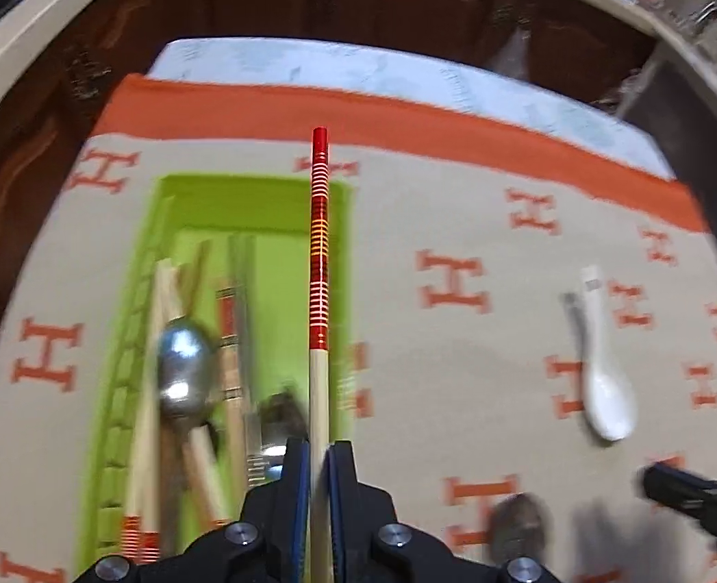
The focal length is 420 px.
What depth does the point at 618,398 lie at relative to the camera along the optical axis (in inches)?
9.91

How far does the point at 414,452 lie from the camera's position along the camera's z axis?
0.22 m

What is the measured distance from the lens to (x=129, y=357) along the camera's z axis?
0.19m

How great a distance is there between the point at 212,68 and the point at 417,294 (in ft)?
1.05

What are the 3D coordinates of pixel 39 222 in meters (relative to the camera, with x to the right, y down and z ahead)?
(-0.349, -0.088, 0.366)

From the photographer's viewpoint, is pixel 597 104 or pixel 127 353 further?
pixel 597 104

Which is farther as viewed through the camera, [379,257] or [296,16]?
[296,16]

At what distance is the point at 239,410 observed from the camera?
207mm

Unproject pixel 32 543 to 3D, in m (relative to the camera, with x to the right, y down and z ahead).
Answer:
(-0.177, 0.134, 0.147)

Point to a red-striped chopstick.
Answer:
(318,290)

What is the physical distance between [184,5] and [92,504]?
910 millimetres

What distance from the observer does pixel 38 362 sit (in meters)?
0.20

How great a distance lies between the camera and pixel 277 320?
243 mm

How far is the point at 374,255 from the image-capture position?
0.28m

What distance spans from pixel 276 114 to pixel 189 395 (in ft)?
0.82

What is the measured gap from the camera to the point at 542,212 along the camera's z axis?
338 millimetres

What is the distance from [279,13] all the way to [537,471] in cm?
89.6

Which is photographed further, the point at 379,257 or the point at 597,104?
the point at 597,104
